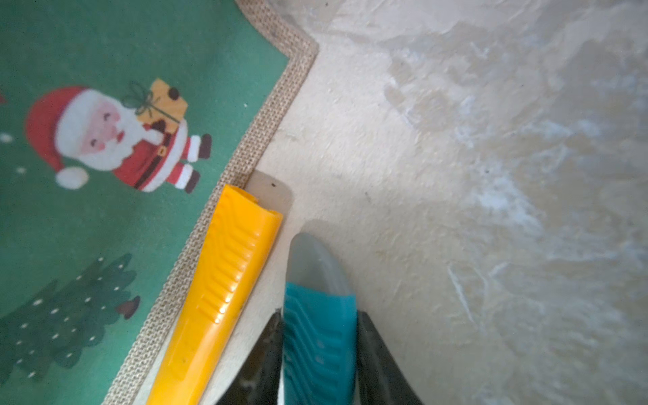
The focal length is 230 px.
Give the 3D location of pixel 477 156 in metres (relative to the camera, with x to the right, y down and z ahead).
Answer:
(0.067, -0.018, 0.096)

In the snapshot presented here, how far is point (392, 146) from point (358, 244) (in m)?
0.045

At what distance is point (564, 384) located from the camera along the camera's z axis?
0.257 feet

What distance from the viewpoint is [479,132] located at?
9.7 centimetres

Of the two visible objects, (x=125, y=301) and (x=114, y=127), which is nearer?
(x=114, y=127)

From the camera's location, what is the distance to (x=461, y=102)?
10.1cm

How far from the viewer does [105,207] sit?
0.092m

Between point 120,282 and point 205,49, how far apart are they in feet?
0.372

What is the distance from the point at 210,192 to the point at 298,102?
0.221 ft

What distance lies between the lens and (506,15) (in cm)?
10.1

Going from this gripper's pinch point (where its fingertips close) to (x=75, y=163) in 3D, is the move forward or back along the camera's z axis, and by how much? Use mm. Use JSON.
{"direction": "back", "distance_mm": 18}

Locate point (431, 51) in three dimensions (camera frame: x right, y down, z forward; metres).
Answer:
(0.053, -0.066, 0.108)

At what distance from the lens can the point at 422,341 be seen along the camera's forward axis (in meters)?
0.092

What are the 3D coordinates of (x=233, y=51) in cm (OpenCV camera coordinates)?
(-4.3, -6.9, 11.3)

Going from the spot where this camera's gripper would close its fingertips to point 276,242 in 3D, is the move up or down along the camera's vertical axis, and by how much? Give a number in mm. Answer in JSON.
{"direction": "up", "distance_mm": 31}

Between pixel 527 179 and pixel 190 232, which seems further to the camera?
pixel 190 232

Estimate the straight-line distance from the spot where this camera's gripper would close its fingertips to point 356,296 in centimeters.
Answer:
2.0

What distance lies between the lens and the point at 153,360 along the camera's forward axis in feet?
0.416

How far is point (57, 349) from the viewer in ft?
0.331

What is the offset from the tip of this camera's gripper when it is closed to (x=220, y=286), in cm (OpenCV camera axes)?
(-4.7, -1.4, 1.1)

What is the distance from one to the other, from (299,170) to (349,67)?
5.6 cm

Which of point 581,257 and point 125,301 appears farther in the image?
point 125,301

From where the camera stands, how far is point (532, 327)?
8.3 cm

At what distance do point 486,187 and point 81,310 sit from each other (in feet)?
0.605

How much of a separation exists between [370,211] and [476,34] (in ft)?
0.292
